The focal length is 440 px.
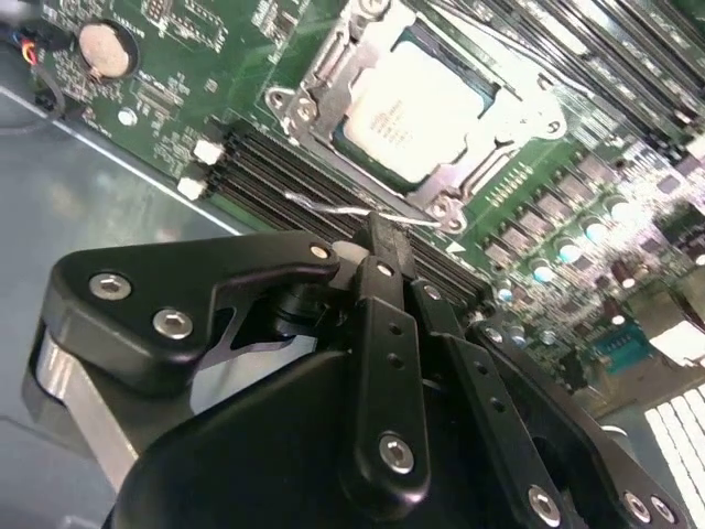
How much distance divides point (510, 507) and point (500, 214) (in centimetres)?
14.9

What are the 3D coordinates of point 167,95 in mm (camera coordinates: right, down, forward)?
(-78, -71, 186)

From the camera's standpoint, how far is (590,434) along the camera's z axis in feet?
0.310

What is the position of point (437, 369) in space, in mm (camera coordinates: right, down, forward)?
(20, 25, 102)

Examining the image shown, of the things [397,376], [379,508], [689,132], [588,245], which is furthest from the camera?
[588,245]

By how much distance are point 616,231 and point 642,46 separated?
7.6cm

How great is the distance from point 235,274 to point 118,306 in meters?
0.025

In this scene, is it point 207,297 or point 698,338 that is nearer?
point 207,297

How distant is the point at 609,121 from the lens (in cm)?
16.5

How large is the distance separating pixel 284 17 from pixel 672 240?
184 millimetres

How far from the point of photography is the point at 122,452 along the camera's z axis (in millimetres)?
64

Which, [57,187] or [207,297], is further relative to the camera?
[57,187]

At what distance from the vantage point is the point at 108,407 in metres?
0.066

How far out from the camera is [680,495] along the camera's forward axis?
6.78 inches

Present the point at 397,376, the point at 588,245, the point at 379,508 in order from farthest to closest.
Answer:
the point at 588,245
the point at 397,376
the point at 379,508

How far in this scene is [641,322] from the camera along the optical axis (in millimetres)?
196

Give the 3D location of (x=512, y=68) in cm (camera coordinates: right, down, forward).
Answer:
(5.9, -7.0, 15.8)

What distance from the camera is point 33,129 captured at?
0.180 meters

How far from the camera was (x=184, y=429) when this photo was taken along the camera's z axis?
62 millimetres

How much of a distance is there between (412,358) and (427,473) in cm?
2.6

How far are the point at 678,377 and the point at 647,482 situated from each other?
0.452 ft

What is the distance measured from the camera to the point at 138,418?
0.067 meters

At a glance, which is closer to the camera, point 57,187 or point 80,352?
point 80,352
